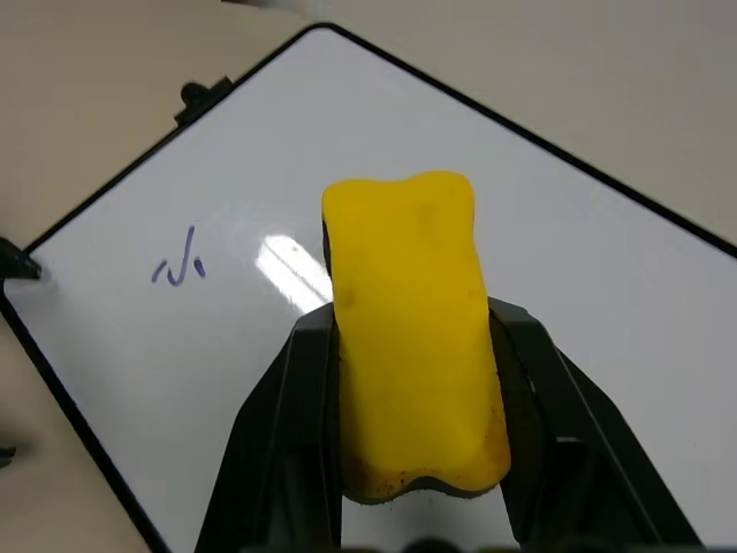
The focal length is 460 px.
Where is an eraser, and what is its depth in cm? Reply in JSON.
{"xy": [413, 346], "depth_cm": 8.1}
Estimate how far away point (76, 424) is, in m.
0.153
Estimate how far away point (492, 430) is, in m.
0.076
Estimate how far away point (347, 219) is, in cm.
9.6
